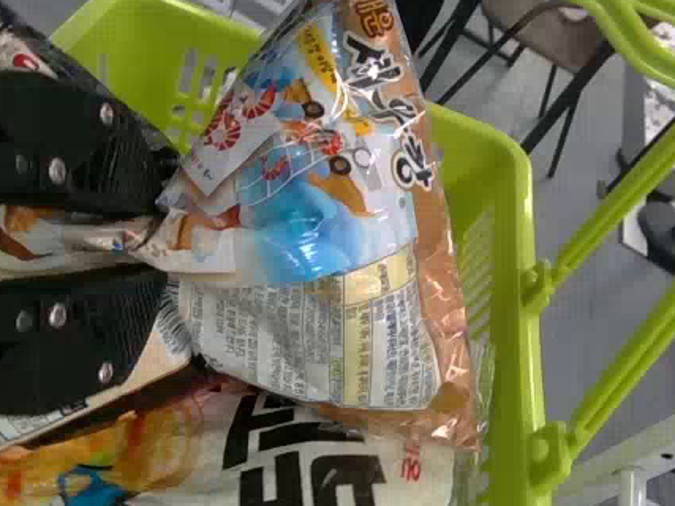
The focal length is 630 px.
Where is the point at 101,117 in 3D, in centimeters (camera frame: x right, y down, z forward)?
(-5.5, -3.2, 14.9)

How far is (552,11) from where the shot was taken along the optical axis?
1.76 m

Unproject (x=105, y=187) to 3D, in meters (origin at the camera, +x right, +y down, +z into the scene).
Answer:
(-0.056, -0.016, 0.155)

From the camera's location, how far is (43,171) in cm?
13.4

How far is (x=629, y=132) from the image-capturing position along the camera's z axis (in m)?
2.55

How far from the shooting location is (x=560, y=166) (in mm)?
2248

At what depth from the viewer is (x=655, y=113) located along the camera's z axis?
2716 millimetres

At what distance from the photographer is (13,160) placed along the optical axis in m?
0.12

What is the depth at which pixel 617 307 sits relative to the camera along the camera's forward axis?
1895 mm

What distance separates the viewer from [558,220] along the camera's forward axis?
207.0cm

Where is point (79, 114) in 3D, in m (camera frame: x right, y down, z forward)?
(-0.058, -0.031, 0.143)

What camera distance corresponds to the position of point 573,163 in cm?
228.6
